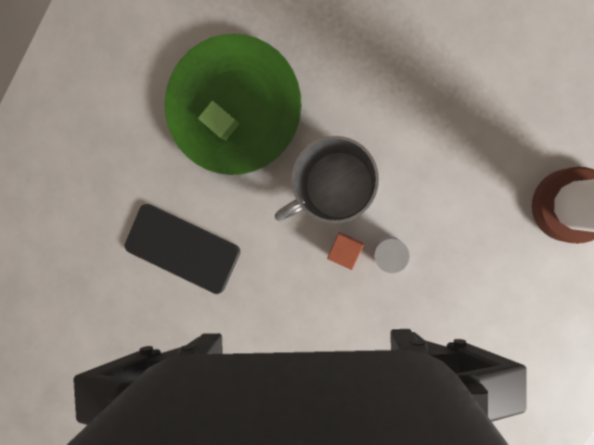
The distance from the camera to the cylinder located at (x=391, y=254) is 44.2 cm.
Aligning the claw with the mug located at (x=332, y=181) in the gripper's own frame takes 1.5 cm to the right and 8.5 cm up.
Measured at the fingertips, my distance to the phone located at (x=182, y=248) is 37.8 cm.
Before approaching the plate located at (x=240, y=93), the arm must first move 10.0 cm to the left and 19.6 cm up.
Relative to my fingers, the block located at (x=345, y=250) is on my right.
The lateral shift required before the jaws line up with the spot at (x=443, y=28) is 14.9 cm to the right.
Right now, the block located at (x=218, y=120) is 37.4 cm from the gripper tips.
